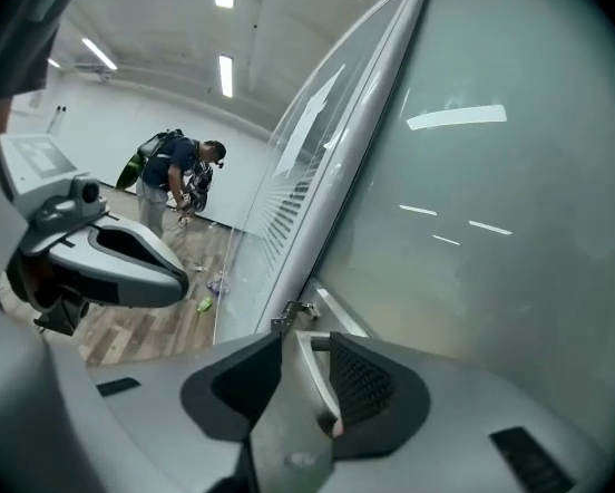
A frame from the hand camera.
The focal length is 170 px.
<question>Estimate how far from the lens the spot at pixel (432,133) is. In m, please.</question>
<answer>0.163 metres.</answer>
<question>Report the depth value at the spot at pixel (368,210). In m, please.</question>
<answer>0.236 metres.</answer>
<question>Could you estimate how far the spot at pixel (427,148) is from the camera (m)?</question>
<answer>0.168 metres.</answer>
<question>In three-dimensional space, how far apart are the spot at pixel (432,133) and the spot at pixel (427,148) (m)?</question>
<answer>0.026 metres.</answer>
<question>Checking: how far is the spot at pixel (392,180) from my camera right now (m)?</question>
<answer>0.209 metres.</answer>
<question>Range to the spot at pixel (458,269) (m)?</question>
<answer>0.115 metres.</answer>
